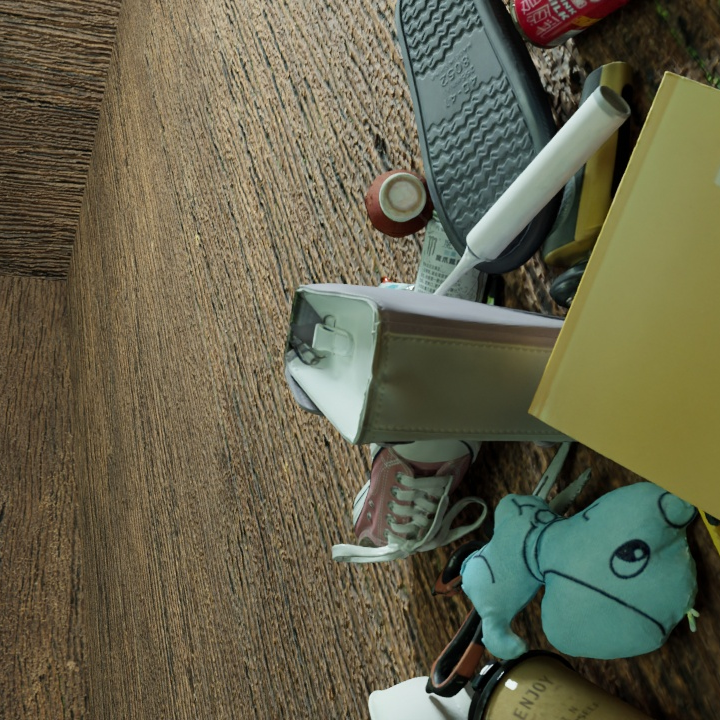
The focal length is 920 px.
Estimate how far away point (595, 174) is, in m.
0.58
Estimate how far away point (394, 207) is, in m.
0.74
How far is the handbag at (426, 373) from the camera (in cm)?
60.7
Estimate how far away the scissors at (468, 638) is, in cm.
67.0
